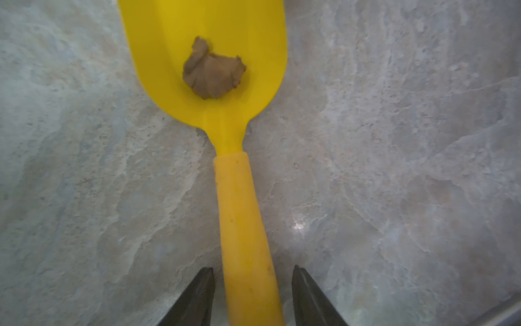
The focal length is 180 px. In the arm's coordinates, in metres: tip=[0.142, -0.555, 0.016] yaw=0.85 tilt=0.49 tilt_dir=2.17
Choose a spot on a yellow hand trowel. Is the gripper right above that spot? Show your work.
Yellow hand trowel: at (243, 27)
Spot straight below the gripper: (253, 275)
Offset right in the picture ≈ -0.005 m
Offset up in the picture ≈ 0.112 m
Picture right, in the arm's axes = (cos(yaw), sin(yaw)) = (cos(0.85), sin(0.85)) = (0.660, 0.751)
Picture up, in the arm's axes = (-sin(yaw), cos(yaw)) = (-0.751, 0.660)
Move = offset right · picture right + offset up · picture up = -0.005 · (0.660, 0.751) + 0.112 · (-0.751, 0.660) = (-0.087, 0.070) m
Target = tip + move = (0.142, -0.555) + (-0.087, 0.070) = (0.055, -0.485) m
Length of the move = √((-0.087)² + 0.070²) = 0.112 m
Lined up (within 0.02 m)? 0.112 ≥ 0.02, so no
